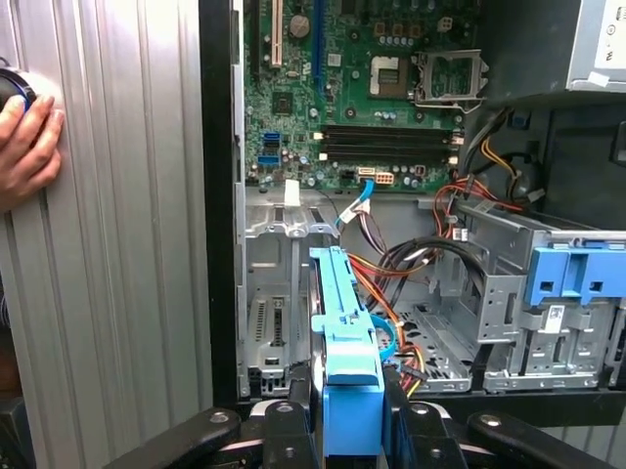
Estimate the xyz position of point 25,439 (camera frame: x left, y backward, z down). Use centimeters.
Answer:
(44.8, -59.8, 31.2)

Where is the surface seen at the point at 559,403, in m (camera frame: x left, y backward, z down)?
(-0.214, -0.331, 0.142)

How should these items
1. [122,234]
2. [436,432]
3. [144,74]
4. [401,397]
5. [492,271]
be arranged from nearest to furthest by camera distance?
[436,432] < [401,397] < [492,271] < [144,74] < [122,234]

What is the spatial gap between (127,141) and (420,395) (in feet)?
1.253

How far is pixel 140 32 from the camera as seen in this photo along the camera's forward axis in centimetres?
38.6

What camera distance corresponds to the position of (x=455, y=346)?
0.399 metres

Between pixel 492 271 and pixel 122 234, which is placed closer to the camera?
pixel 492 271

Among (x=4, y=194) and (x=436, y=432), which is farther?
(x=4, y=194)

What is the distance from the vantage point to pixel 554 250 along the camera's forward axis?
29.8 cm

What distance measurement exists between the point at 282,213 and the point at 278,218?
24 millimetres

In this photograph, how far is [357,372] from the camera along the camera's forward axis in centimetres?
13.1

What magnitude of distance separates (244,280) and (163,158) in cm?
20.9

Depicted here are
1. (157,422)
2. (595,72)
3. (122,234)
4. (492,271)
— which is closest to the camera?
(595,72)

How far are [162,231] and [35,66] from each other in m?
0.204

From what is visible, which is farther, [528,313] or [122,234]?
[122,234]

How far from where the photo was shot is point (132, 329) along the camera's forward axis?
462 mm

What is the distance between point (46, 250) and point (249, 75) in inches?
11.66

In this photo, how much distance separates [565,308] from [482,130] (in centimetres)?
20.1

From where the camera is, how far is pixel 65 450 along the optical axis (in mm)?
488

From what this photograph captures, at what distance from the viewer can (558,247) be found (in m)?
0.303

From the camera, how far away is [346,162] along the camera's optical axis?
41.9 cm

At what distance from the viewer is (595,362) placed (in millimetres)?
337

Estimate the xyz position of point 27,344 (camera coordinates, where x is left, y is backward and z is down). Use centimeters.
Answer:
(33.5, -44.9, 12.3)
